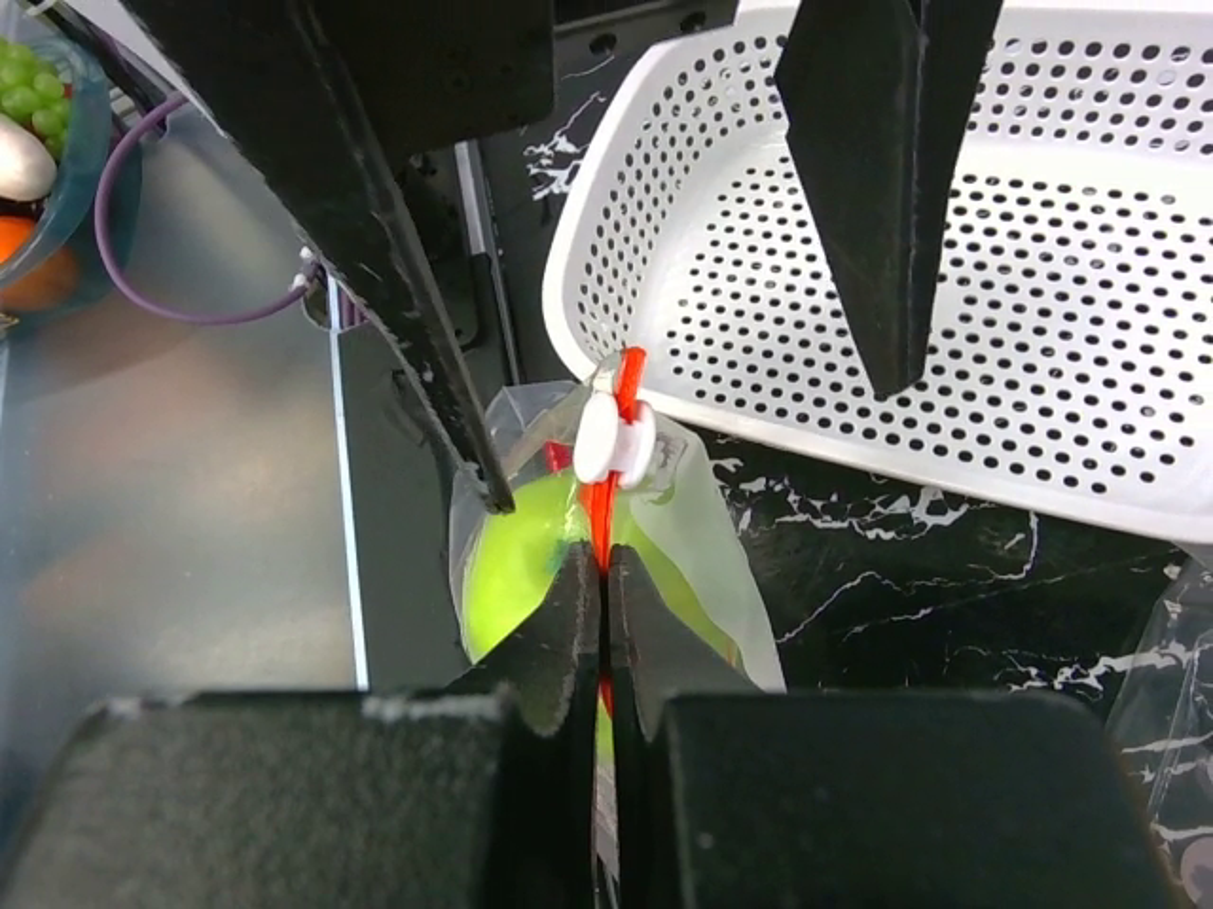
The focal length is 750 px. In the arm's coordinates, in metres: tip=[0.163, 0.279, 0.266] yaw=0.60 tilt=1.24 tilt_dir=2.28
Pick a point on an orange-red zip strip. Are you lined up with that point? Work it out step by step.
Orange-red zip strip: pixel (603, 517)
Going straight down, the gripper lands at: (762, 666)
Error right in the image ≈ 0.006 m, ignoring height (the point only appears left of the landing spot because of the viewpoint)
Error up in the image ≈ 0.003 m
Image right, in the arm's axes = (cos(yaw), sin(yaw)) = (cos(0.60), sin(0.60)) = (0.825, 0.565)
Image up, in the arm's axes = (-sin(yaw), cos(yaw)) = (-0.565, 0.825)
Move = error right × image right + error up × image up = 0.006 × (0.825, 0.565) + 0.003 × (-0.565, 0.825) = (0.003, 0.006) m
Goal = tip + move = (0.163, 0.279) + (0.003, 0.006) = (0.166, 0.285) m
Length of the move = √(0.003² + 0.006²) = 0.007 m
Lined up (within 0.02 m)? 0.007 < 0.02, so yes
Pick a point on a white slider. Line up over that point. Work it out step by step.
White slider: pixel (611, 432)
Going straight down, the gripper lands at: (762, 666)
Error right in the image ≈ 0.011 m, ignoring height (the point only appears left of the landing spot because of the viewpoint)
Error up in the image ≈ 0.014 m
Image right, in the arm's axes = (cos(yaw), sin(yaw)) = (cos(0.60), sin(0.60)) = (0.825, 0.565)
Image up, in the arm's axes = (-sin(yaw), cos(yaw)) = (-0.565, 0.825)
Move = error right × image right + error up × image up = 0.011 × (0.825, 0.565) + 0.014 × (-0.565, 0.825) = (0.001, 0.018) m
Goal = tip + move = (0.163, 0.279) + (0.001, 0.018) = (0.164, 0.297) m
Length of the move = √(0.001² + 0.018²) = 0.018 m
Lined up to begin with (within 0.02 m)? 0.018 < 0.02, so yes
